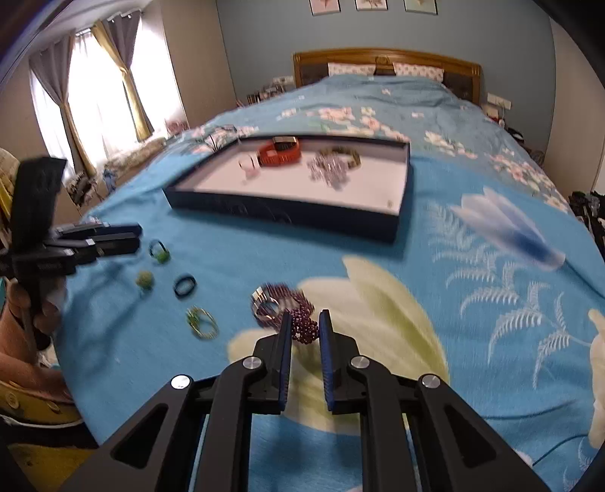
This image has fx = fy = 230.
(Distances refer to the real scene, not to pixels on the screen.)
The segment joining the spot at (488, 307) and the spot at (442, 137) has a length of 79.0 cm.
The blue floral bedspread at (435, 340) has a depth from the camera of 12.3 cm.
Between the spot at (484, 137) and the spot at (488, 307), the object deeper in the scene is the spot at (484, 137).
In this photo, of the spot at (374, 76) and the spot at (477, 359), the one closer to the camera is the spot at (477, 359).
In terms of distance to the camera, between the spot at (266, 274) and the spot at (125, 132) the larger belongs to the spot at (125, 132).
